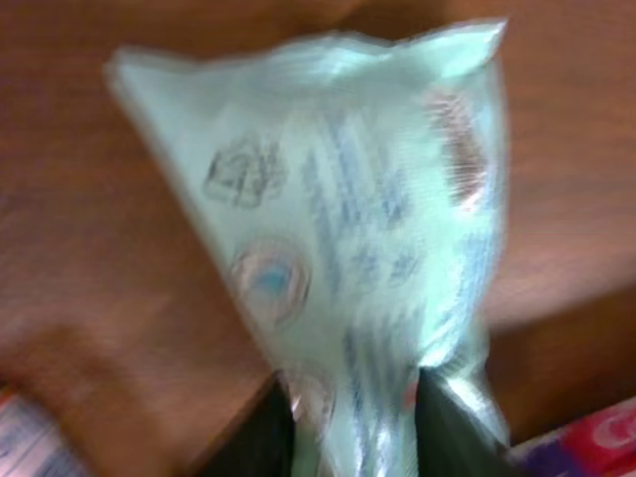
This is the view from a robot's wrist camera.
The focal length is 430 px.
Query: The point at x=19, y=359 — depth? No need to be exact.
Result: approx. 0.12 m
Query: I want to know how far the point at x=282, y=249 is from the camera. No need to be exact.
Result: approx. 0.09 m
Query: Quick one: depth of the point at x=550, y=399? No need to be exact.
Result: approx. 0.14 m
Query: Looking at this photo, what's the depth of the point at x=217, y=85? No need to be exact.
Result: approx. 0.10 m
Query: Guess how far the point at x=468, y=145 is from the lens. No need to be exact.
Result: approx. 0.10 m
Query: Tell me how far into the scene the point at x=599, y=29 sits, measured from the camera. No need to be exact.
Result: approx. 0.12 m
